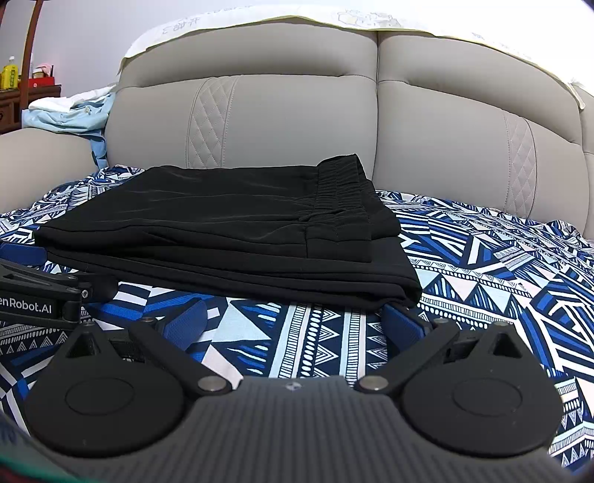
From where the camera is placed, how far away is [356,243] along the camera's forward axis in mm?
180

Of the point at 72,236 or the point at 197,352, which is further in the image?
the point at 72,236

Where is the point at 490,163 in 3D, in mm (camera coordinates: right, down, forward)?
(396, -145, 440)

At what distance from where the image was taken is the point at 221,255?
16.8cm

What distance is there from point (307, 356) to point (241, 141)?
1.500 feet

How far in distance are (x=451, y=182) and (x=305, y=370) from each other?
49.0 cm

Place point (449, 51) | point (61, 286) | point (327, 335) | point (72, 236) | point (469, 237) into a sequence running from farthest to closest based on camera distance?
point (449, 51) → point (469, 237) → point (72, 236) → point (327, 335) → point (61, 286)

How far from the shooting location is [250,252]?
17.2 centimetres

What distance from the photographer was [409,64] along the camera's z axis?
47.5 cm

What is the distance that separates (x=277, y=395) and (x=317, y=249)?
0.128 metres

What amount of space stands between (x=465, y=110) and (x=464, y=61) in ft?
0.427

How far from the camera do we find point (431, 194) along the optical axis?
486 mm

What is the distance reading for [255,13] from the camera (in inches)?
19.23

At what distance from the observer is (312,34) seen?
484 millimetres

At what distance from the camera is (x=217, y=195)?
10.20 inches

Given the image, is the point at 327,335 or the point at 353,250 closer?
the point at 327,335

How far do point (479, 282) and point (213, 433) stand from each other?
0.214 metres

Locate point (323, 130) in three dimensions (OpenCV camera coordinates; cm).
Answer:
(5.5, -19.6, 49.3)

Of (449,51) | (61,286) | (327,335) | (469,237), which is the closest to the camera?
(61,286)

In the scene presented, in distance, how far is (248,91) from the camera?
0.498 metres

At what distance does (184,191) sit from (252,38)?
1.441 ft

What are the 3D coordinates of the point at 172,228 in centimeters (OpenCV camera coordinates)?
(-8.0, -0.5, 17.1)

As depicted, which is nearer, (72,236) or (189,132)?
(72,236)
